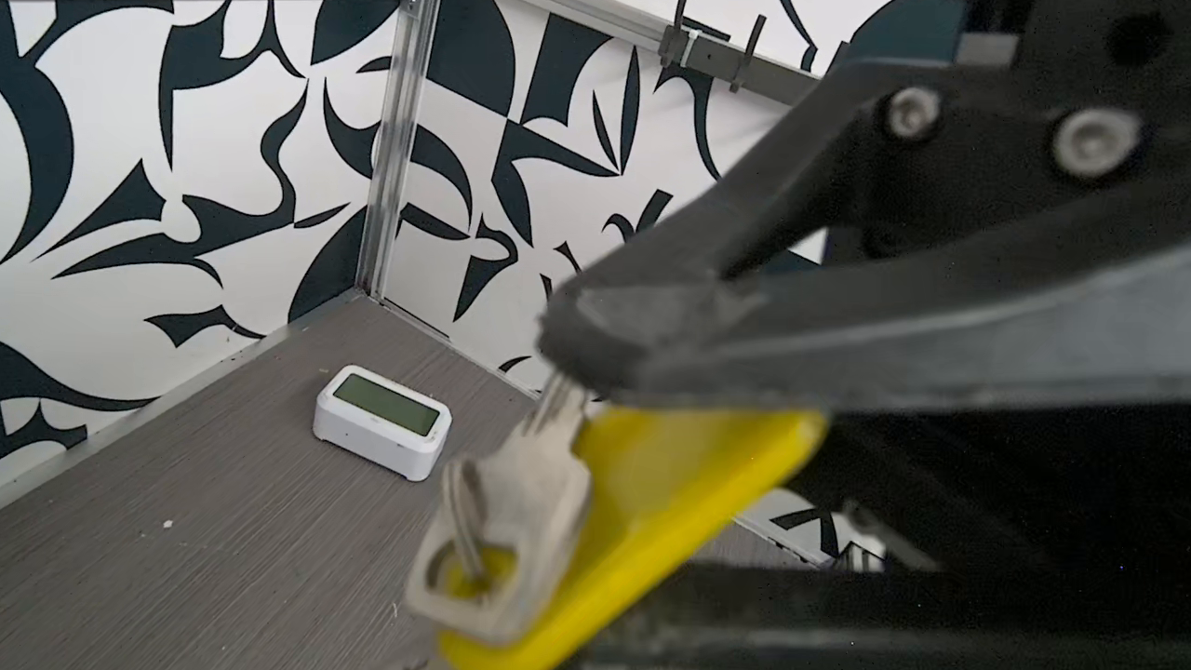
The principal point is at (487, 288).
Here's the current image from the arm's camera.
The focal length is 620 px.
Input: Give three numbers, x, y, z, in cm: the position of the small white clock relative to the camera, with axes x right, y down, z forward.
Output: (-13.7, 14.7, 65.5)
